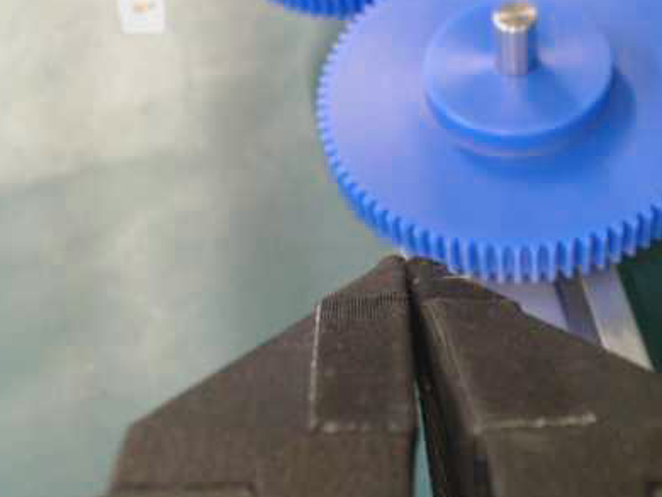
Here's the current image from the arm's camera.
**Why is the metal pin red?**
The metal pin is silver, not red.

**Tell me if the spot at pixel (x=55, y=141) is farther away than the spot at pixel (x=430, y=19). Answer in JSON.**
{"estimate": true}

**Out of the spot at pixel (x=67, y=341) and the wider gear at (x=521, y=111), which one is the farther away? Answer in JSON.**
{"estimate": "spot at pixel (x=67, y=341)"}

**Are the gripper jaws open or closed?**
The gripper jaws are closed, or very nearly so, with their tips together.

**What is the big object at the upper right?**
A blue toothed gear

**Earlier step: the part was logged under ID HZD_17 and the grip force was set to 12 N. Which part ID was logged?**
HZD_17

